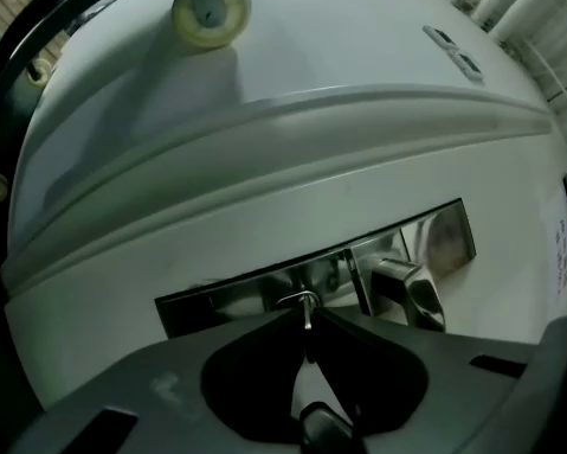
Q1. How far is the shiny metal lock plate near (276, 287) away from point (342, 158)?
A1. 13.4 cm

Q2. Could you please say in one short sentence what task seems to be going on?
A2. The gripper seems to be working at the shiny metal plate on a white surface, perhaps to operate a latch or lock.

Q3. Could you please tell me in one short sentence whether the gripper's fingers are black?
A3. Yes, the gripper's fingers are black.

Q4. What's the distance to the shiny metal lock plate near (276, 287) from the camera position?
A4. 13.5 cm

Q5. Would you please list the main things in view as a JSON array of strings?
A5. ["black gripper fingers", "shiny metal plate", "metal lever handle", "white panel with a raised ridge", "round yellowish ring-shaped object"]

